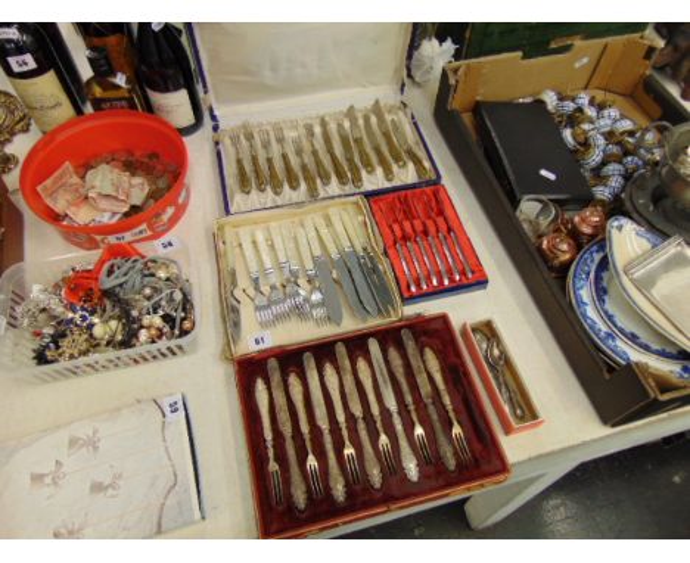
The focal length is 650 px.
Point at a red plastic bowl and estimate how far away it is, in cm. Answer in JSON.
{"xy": [99, 143], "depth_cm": 101.4}
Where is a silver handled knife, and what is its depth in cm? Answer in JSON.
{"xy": [325, 428], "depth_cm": 80.9}
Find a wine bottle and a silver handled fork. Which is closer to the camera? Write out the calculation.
Wine bottle: pixel (168, 77), depth ≈ 98.5 cm
Silver handled fork: pixel (269, 438), depth ≈ 79.7 cm
Depths: 79.7 < 98.5
Answer: silver handled fork
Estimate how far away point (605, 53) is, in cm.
115.0
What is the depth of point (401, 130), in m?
1.102
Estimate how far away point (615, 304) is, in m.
0.854
